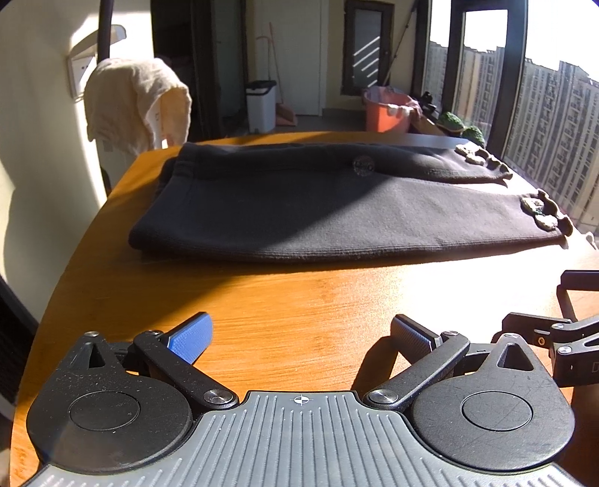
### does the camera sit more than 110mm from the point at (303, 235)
yes

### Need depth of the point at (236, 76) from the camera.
approx. 207.1cm

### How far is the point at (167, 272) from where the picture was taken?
approx. 18.9cm

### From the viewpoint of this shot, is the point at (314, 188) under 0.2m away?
no

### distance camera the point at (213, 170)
approx. 26.9cm

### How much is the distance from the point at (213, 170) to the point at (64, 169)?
approx. 48.7cm

